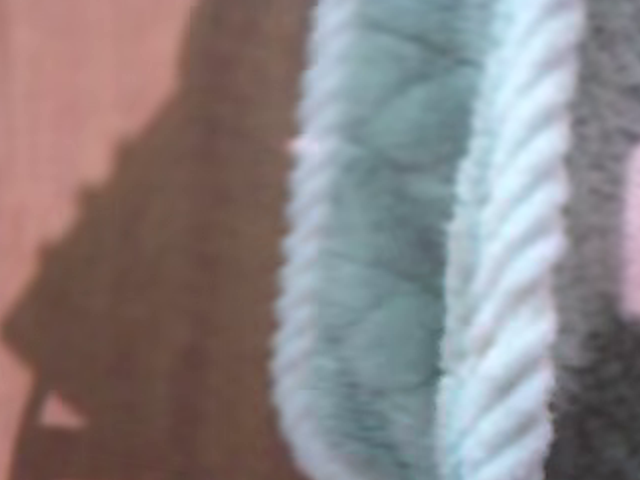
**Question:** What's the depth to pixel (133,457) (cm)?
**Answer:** 18.9

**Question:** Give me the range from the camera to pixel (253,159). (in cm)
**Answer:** 17.9

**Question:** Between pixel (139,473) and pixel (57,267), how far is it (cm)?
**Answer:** 4.5

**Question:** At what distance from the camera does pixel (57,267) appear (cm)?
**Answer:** 19.5

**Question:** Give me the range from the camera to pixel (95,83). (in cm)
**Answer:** 19.2

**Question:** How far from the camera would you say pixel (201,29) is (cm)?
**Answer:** 18.3

